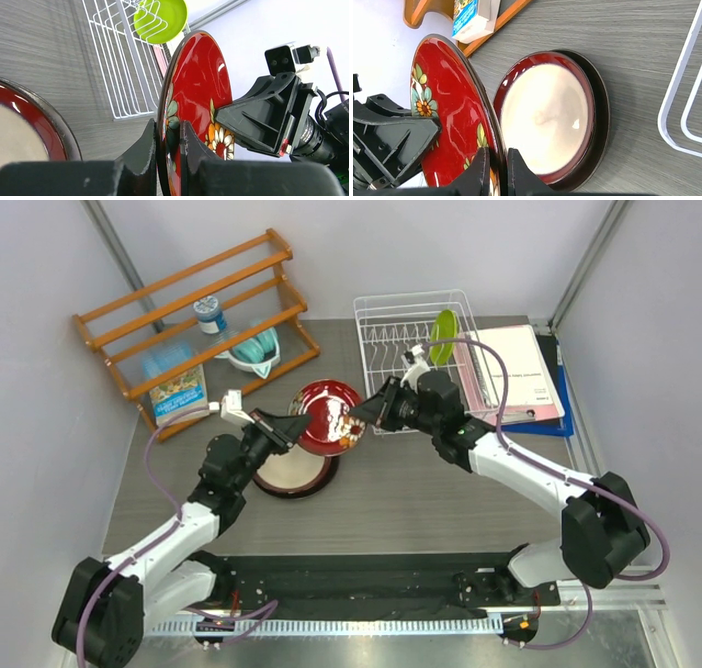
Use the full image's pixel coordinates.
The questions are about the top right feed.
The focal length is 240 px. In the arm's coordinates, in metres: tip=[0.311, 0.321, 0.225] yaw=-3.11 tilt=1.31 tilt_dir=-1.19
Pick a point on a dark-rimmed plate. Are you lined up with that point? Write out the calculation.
Dark-rimmed plate: at (601, 131)
Spot straight below the gripper: (643, 170)
Gap right in the picture ~ -0.030 m
Gap up in the picture ~ 0.046 m
Picture right, in the arm's axes = (cos(yaw), sin(yaw)) = (cos(-3.11), sin(-3.11)) = (-1.000, -0.032)
Picture up, in the arm's axes = (-sin(yaw), cos(yaw)) = (0.032, -1.000)
Move = gap right * picture right + gap up * picture up = -0.030 * (-1.000, -0.032) + 0.046 * (0.032, -1.000) = (0.031, -0.045) m
New position = tip + move = (0.311, 0.321) + (0.031, -0.045) = (0.342, 0.276) m
Distance to move = sqrt(0.031**2 + (-0.045)**2) = 0.055 m
Lined up (within 0.02 m)? 0.055 >= 0.02, so no
